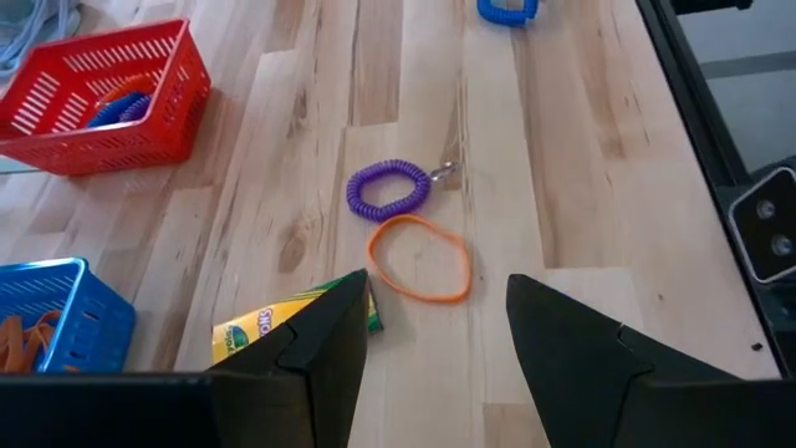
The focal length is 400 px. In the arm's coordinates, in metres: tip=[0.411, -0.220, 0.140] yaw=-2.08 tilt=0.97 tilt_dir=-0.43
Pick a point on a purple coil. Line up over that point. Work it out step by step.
Purple coil: pixel (388, 191)
Going straight down, the gripper lands at: (448, 396)
Offset right in the picture ≈ -0.031 m
Offset up in the picture ≈ 0.128 m
Picture right, in the arm's axes = (cos(yaw), sin(yaw)) = (cos(-2.08), sin(-2.08)) = (-0.487, -0.873)
Picture up, in the arm's axes = (-sin(yaw), cos(yaw)) = (0.873, -0.487)
Move = offset right · picture right + offset up · picture up = -0.031 · (-0.487, -0.873) + 0.128 · (0.873, -0.487) = (0.127, -0.035) m
Target = tip + move = (0.411, -0.220) + (0.127, -0.035) = (0.538, -0.255) m
Length of the move = √(0.127² + (-0.035)²) = 0.132 m
Lined up to begin with (within 0.02 m)? 0.132 ≥ 0.02, so no
